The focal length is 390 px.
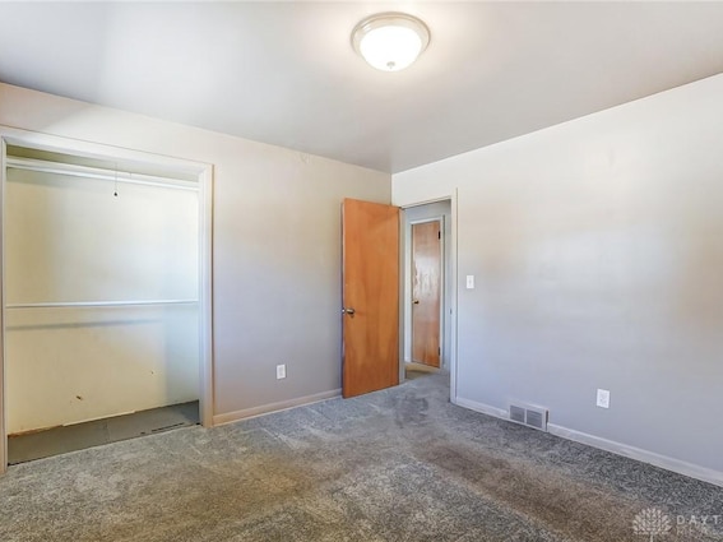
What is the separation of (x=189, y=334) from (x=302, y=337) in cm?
123

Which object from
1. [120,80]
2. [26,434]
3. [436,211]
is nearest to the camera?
[120,80]

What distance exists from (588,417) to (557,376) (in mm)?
322

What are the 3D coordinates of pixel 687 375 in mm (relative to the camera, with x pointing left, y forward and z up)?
(-1927, 2300, -617)

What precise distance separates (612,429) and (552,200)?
5.36ft

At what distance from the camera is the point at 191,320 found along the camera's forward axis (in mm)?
3981

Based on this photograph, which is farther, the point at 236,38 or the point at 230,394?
the point at 230,394

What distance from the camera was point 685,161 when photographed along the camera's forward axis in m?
2.29

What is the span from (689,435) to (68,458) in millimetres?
3838

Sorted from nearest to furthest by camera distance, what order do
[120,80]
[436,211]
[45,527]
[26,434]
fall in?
[45,527] → [120,80] → [26,434] → [436,211]

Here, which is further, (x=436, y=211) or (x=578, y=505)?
(x=436, y=211)

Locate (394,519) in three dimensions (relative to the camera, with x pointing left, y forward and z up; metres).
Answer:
(-0.16, 1.89, -1.19)

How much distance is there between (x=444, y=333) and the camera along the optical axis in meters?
5.17

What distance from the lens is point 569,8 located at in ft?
5.32

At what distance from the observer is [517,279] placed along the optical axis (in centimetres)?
317

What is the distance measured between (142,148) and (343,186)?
69.9 inches

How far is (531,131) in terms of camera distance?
3.03 meters

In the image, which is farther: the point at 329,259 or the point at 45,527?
the point at 329,259

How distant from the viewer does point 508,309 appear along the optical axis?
10.6 feet

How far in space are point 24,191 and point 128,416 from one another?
6.71 feet

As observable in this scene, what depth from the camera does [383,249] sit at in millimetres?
4076

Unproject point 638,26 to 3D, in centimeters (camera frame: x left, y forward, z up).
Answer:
(-123, 174, 109)

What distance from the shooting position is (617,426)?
2.58m
